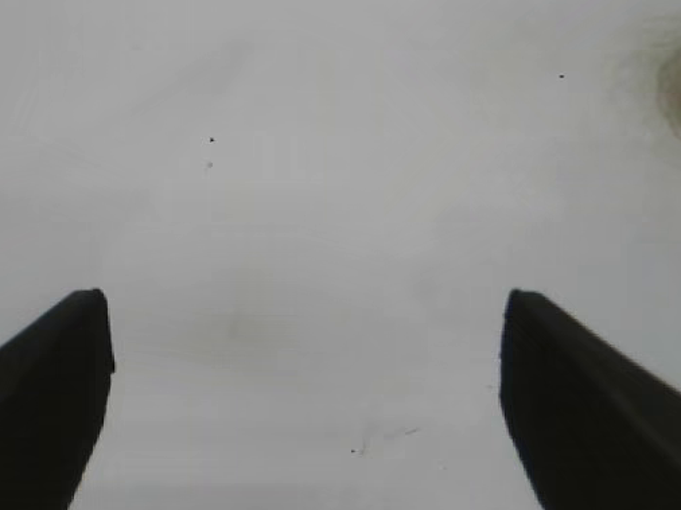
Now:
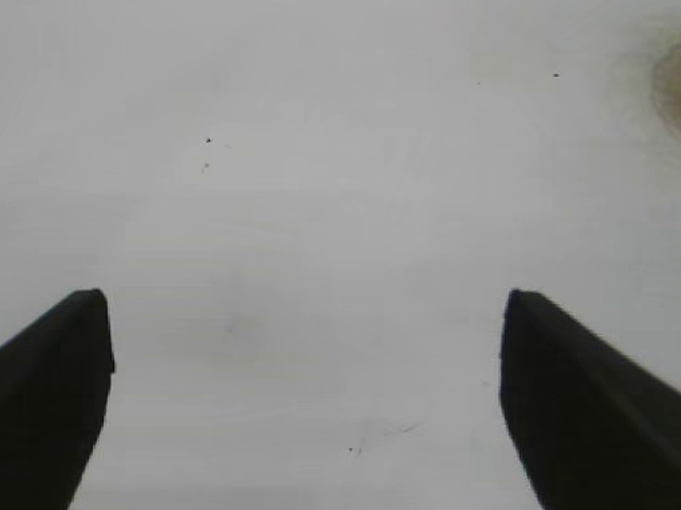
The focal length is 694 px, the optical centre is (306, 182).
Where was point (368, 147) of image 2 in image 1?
[371, 147]
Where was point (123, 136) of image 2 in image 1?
[126, 135]
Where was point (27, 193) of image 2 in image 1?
[30, 191]
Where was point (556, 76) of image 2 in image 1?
[561, 77]
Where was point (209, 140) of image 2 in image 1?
[212, 140]
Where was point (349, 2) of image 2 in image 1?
[353, 1]
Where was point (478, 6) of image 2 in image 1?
[483, 5]
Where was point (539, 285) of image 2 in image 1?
[541, 287]
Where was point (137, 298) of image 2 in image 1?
[140, 297]
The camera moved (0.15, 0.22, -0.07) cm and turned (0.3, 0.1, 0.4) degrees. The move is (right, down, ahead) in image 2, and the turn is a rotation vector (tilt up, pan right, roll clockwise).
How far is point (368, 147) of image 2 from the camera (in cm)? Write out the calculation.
Same point in image 1: (371, 147)
Lens distortion: small
Without the rotation = (371, 147) rotated by (-0.3, -0.1, -0.4) degrees = (370, 150)
Shift in y = 150 - 147 = 3 px, too small to triangulate
Estimated depth ≈ 43.0 cm
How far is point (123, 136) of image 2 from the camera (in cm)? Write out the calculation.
Same point in image 1: (126, 135)
Lens distortion: small
Without the rotation = (126, 135) rotated by (-0.3, -0.1, -0.4) degrees = (124, 140)
Shift in y = 140 - 136 = 4 px, too small to triangulate
Estimated depth ≈ 44.3 cm
